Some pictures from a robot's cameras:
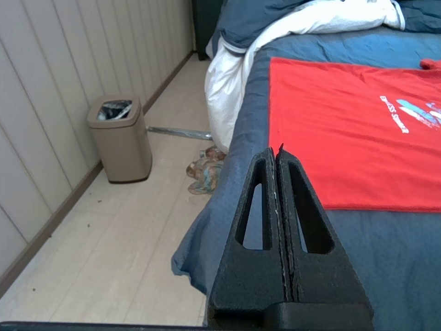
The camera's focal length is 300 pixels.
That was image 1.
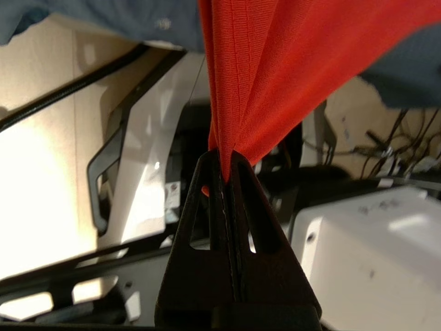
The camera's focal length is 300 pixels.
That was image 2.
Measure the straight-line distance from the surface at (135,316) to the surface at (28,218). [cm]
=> 62.0cm
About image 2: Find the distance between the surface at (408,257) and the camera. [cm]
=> 26.9cm
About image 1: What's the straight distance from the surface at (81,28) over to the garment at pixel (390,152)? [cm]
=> 117.3cm
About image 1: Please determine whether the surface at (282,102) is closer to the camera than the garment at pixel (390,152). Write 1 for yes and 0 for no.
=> 0
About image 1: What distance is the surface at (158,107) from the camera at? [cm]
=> 176.1cm
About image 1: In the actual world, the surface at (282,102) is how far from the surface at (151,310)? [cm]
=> 71.2cm
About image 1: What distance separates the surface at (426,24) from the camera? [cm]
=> 89.5cm
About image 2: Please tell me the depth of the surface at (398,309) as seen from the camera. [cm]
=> 25.8cm
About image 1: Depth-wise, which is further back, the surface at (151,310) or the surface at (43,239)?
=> the surface at (43,239)
